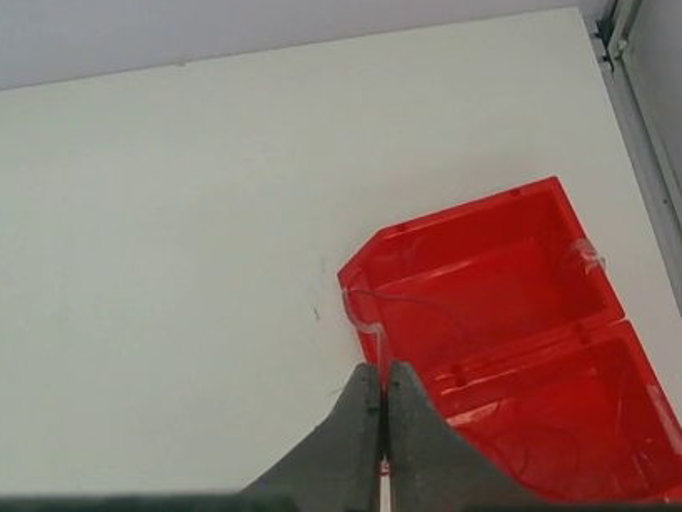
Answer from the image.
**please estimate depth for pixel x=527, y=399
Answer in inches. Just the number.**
18.9

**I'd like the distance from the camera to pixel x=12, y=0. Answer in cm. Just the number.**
59.3

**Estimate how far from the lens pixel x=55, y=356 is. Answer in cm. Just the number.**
55.0

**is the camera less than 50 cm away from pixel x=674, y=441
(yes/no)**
yes

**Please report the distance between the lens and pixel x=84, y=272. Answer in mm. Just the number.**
581

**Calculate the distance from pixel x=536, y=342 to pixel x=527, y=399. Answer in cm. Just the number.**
7.4

